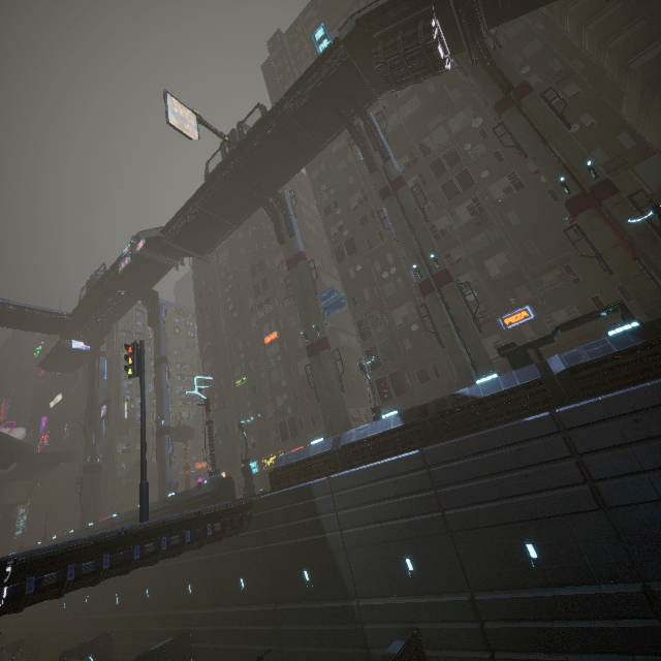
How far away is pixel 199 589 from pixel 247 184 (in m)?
33.2

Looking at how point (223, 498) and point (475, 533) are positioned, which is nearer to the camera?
point (475, 533)

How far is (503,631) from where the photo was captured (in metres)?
13.0

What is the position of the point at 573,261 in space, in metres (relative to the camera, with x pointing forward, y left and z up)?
(23.55, -17.33, 4.89)

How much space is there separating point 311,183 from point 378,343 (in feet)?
73.0

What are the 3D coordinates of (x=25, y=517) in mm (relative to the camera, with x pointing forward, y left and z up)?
(78375, 72374, -44453)

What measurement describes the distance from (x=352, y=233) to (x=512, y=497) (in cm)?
2721

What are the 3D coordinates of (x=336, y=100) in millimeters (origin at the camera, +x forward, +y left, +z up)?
(26266, -451, 18263)

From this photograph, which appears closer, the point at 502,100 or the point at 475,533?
the point at 475,533

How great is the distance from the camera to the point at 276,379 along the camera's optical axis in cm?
3719

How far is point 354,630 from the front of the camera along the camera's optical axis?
16.4 metres

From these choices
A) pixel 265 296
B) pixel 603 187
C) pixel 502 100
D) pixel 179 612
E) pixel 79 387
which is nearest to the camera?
pixel 603 187

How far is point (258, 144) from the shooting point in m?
27.9

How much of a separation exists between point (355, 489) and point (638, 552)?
11383 millimetres

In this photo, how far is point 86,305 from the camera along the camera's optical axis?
150 feet

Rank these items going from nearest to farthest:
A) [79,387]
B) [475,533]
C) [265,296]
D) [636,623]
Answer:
[636,623] → [475,533] → [265,296] → [79,387]

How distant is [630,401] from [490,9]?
79.9ft

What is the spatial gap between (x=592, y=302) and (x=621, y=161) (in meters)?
9.17

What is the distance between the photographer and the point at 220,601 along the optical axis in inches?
883

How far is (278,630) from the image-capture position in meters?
19.2

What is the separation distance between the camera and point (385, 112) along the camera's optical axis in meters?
36.9

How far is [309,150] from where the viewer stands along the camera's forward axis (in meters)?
29.5

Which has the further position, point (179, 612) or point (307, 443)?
point (307, 443)
